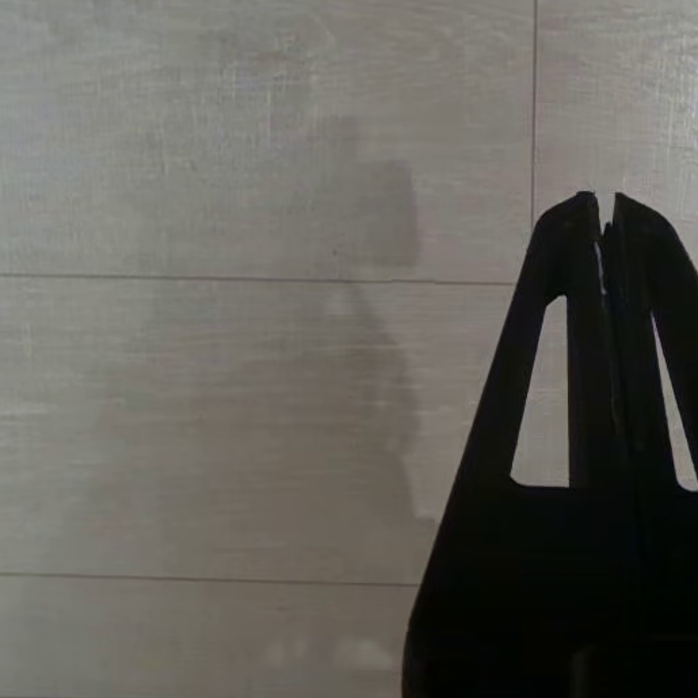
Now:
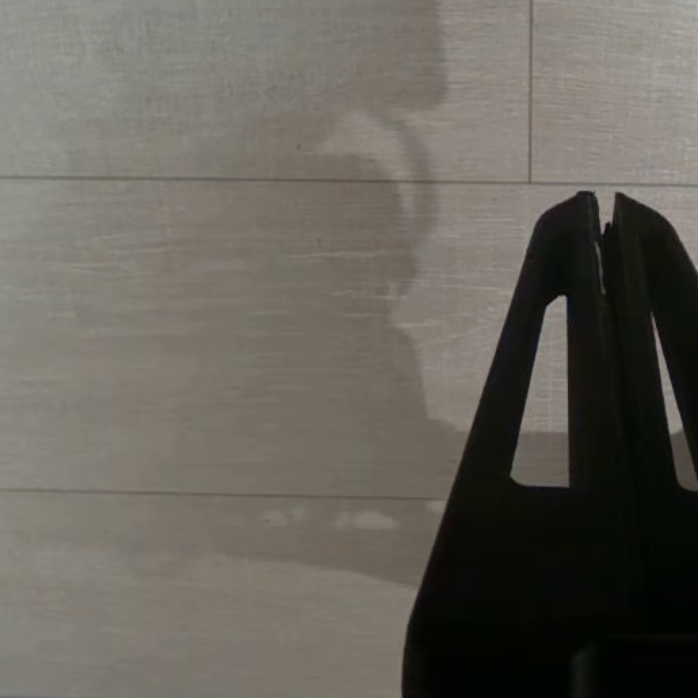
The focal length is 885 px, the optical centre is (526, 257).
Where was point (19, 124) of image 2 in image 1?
[101, 229]
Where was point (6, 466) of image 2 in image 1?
[42, 550]
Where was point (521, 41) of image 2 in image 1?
[524, 164]
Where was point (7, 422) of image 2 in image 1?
[50, 505]
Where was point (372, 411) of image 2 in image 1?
[385, 495]
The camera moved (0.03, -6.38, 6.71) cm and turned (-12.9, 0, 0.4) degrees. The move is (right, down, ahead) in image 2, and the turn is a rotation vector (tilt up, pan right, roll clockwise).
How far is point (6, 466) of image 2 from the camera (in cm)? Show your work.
Match in image 1: (42, 550)
Lens distortion: too large to triangulate
Estimated depth ≈ 51.9 cm
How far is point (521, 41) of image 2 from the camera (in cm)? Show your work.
Match in image 1: (524, 164)
Lens distortion: small
Corrected for the turn = (524, 164) rotated by (12.9, 0, -0.4) degrees = (522, -46)
Shift in y = -46 - 41 = -87 px
Pixels from centre = -46 - 257 = -303 px
Depth = (focal length × move down - pixels from centre × move ahead) / shift = (885 × (-6.38) - (-303) × 6.71) / (-87) = (-5646.3 - (-2033.13)) / (-87) = -3613.17 / (-87) = 41.5 cm
